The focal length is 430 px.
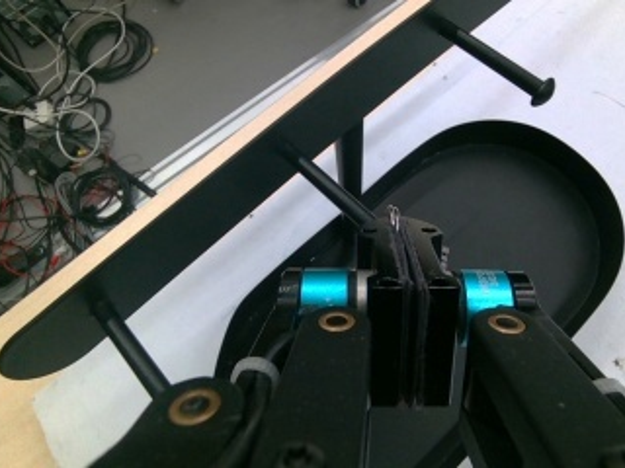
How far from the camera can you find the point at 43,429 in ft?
0.96

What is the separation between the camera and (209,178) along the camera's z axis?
0.371 feet

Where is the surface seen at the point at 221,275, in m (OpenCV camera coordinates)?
(-0.064, 0.030, 0.312)

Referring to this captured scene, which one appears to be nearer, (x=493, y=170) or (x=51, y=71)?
(x=493, y=170)

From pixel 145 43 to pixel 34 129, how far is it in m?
0.40

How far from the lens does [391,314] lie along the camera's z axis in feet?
0.28

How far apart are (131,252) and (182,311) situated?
0.674ft

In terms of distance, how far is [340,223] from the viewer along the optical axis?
0.928ft

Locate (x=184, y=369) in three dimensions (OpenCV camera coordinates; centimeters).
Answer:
(-8.5, 9.1, 29.2)

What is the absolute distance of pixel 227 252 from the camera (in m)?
0.32

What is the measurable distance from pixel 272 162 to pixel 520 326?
0.268 ft

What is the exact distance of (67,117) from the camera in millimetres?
1254

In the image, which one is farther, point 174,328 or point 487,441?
point 174,328

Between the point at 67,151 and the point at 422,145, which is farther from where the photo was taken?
the point at 67,151

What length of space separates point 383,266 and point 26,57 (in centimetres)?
161.2

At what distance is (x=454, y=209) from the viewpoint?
0.30 m

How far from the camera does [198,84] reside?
125.2 cm

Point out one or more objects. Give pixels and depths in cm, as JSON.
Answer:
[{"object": "crossbar", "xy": [233, 184], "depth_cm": 12.0}]
